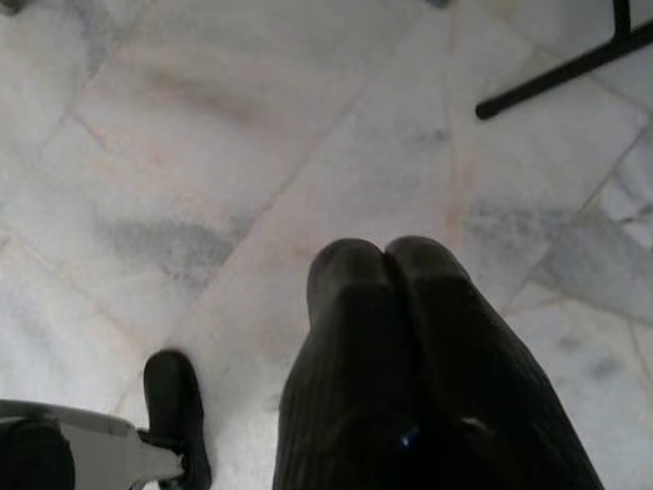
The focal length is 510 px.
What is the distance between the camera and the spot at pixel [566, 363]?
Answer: 637 mm
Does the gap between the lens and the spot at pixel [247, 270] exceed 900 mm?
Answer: nope
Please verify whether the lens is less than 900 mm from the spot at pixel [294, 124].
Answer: yep
